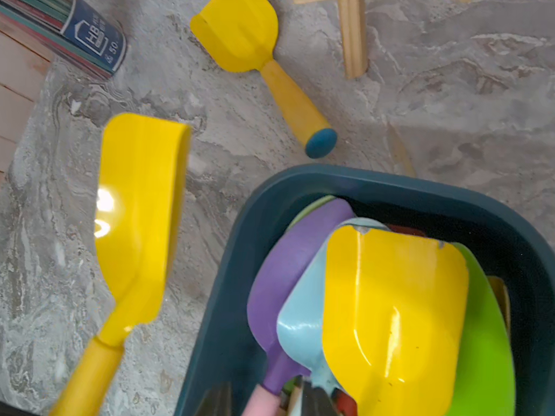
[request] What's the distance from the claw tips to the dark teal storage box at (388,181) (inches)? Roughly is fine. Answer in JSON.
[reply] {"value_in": 5}
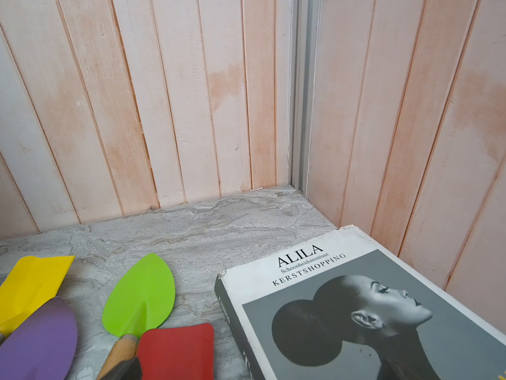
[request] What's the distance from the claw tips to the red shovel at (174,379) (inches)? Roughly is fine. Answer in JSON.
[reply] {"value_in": 6}
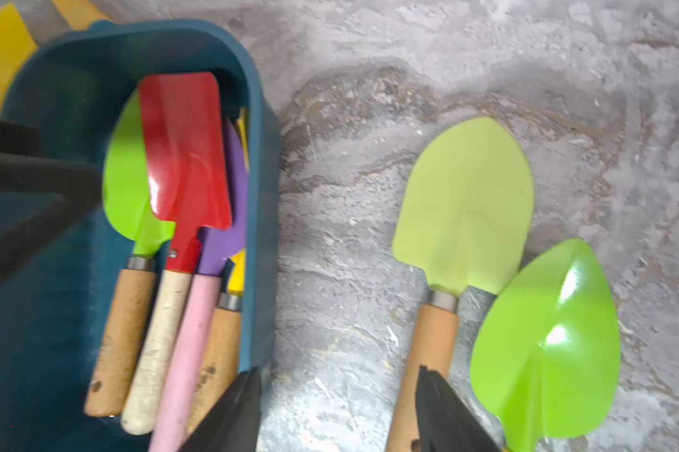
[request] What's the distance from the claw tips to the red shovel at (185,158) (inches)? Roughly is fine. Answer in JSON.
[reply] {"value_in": 7}
